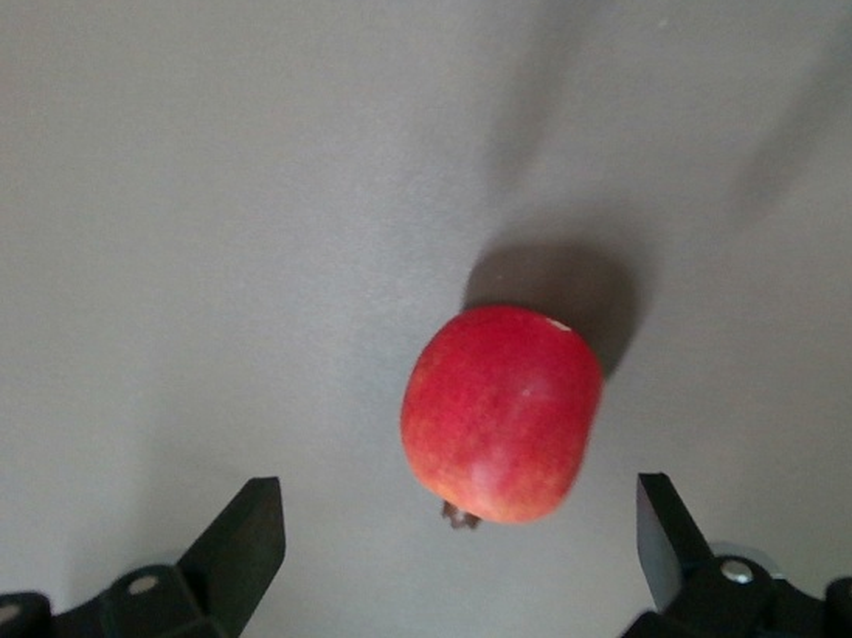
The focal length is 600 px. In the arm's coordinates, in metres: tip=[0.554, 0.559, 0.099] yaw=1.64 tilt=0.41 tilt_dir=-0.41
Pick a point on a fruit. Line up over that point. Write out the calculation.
Fruit: pixel (502, 398)
Spot straight below the gripper: (482, 418)
Error right in the picture ≈ 0.006 m
Error up in the picture ≈ 0.005 m
Picture right, in the arm's axes = (cos(yaw), sin(yaw)) = (cos(1.64), sin(1.64)) = (-0.069, 0.998)
Picture up, in the arm's axes = (-sin(yaw), cos(yaw)) = (-0.998, -0.069)
Move = error right × picture right + error up × picture up = 0.006 × (-0.069, 0.998) + 0.005 × (-0.998, -0.069) = (-0.005, 0.006) m
New position = tip + move = (0.554, 0.559) + (-0.005, 0.006) = (0.549, 0.565) m
Distance to move = √((-0.005)² + 0.006²) = 0.008 m
Lined up before the move (within 0.02 m)? 0.008 < 0.02, so yes
